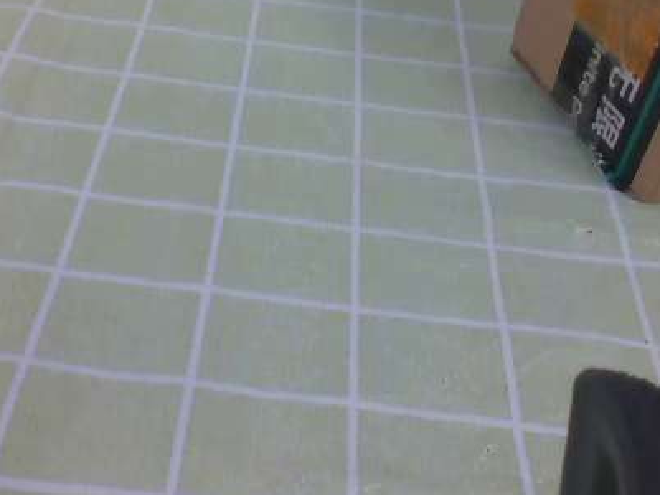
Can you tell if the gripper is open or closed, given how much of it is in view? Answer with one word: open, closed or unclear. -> Unclear
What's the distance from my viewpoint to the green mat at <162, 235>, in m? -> 0.334 meters
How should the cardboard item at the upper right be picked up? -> Grip opposite sides gently, without crushing it
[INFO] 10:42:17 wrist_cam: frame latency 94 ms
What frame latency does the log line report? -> The log line reports a frame latency of 94 ms.
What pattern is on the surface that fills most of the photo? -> A grid of pale lines
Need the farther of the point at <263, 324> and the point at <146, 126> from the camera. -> the point at <146, 126>
